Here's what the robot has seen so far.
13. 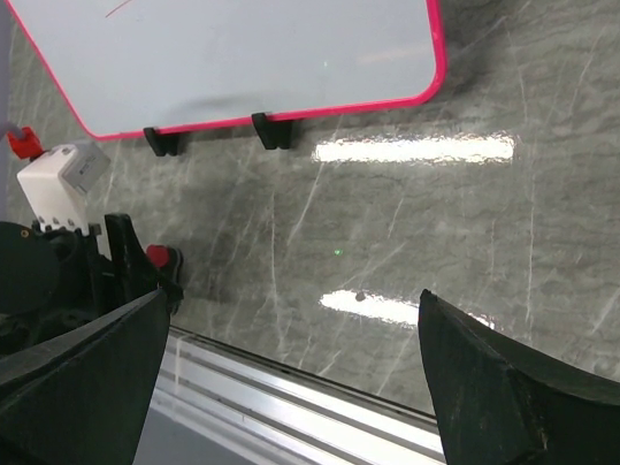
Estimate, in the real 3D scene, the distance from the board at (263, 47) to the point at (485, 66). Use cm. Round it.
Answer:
15
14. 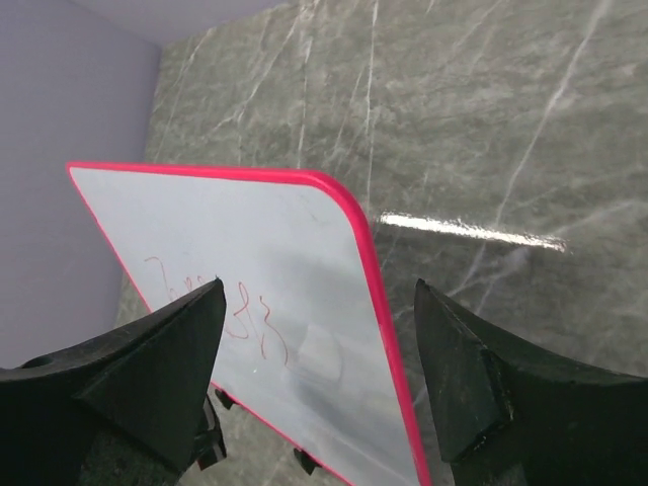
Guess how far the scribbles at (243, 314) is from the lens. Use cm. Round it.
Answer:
30
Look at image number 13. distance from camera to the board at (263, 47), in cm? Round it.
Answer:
32
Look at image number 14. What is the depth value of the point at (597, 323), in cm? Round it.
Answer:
26
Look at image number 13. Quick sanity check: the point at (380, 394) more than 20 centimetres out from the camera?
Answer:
yep
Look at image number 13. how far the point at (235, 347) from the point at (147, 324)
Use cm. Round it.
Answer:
31
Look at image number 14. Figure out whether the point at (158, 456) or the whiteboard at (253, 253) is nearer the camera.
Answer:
point at (158, 456)
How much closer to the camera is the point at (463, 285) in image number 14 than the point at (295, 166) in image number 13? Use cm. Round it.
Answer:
6
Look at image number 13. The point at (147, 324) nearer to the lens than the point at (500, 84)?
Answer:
yep
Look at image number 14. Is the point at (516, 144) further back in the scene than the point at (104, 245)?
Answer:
nope
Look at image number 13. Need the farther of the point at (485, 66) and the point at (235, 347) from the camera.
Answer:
point at (235, 347)
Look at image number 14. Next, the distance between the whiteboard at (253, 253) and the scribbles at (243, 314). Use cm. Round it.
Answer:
8
